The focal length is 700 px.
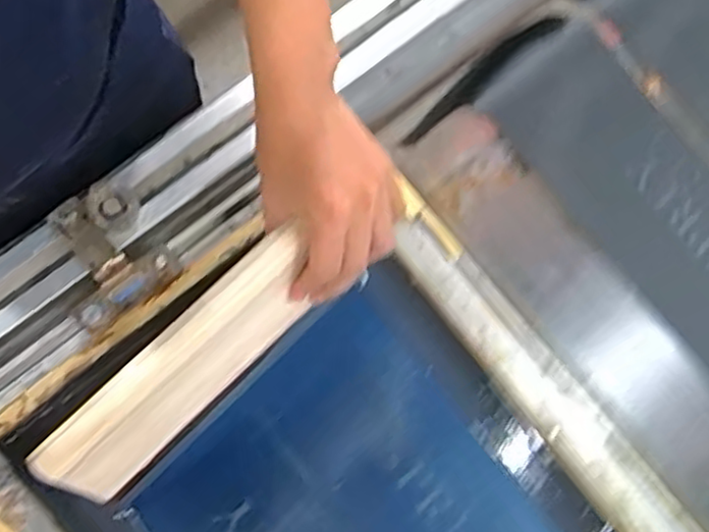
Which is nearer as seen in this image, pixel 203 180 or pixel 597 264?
pixel 203 180

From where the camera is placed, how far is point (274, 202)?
0.451m

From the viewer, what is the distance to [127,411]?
0.423m

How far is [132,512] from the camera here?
1.635ft

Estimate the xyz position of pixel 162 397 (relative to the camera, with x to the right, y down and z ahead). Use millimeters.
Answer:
(-124, 85, 442)

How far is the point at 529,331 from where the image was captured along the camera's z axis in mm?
545

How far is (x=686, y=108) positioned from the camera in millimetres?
631

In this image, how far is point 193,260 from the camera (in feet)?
1.705

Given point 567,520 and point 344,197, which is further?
point 567,520

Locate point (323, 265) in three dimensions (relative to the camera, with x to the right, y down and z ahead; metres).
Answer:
(-0.020, 0.000, 0.437)

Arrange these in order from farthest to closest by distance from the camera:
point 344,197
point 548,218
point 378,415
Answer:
1. point 548,218
2. point 378,415
3. point 344,197

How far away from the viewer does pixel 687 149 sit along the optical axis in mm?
621

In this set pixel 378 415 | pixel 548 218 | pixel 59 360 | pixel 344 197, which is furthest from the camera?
pixel 548 218

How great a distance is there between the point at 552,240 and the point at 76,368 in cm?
39.0

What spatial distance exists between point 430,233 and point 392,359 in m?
0.102

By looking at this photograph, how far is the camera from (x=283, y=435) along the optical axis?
0.532m

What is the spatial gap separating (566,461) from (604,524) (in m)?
0.059

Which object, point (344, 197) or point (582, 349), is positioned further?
point (582, 349)

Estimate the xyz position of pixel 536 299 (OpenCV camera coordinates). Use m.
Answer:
(0.148, 0.027, 0.584)

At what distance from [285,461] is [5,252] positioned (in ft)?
0.860

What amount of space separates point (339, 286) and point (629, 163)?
1.001 feet

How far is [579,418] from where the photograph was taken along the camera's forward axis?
537 millimetres

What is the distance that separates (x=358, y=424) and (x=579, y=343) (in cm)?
19.2
